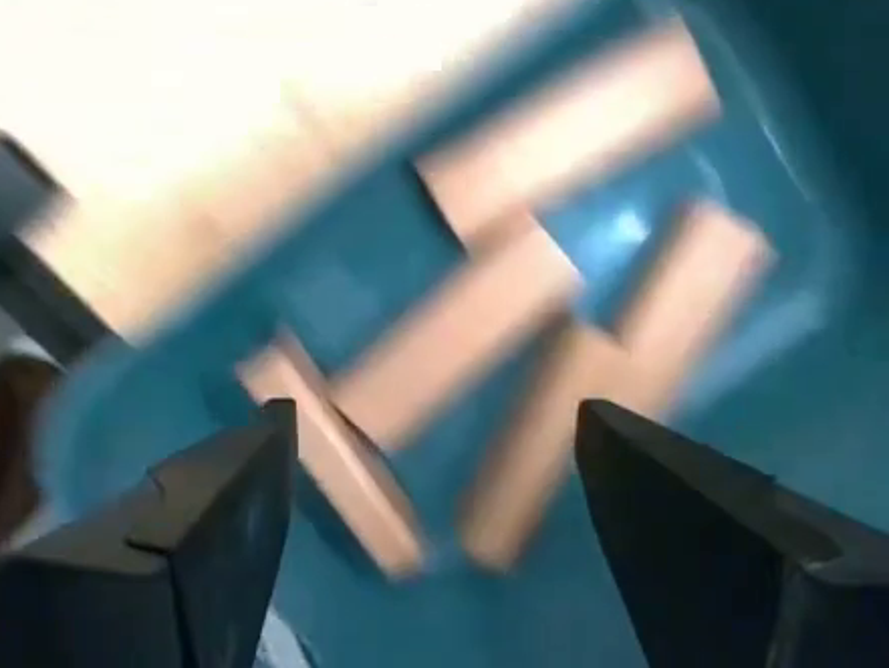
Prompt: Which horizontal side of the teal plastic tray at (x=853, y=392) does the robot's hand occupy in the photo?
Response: left

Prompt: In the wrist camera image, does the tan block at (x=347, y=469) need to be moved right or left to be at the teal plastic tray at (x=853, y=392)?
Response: right

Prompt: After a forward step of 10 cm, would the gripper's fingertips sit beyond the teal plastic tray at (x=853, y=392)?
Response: yes

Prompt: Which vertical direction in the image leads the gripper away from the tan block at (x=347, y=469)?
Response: up

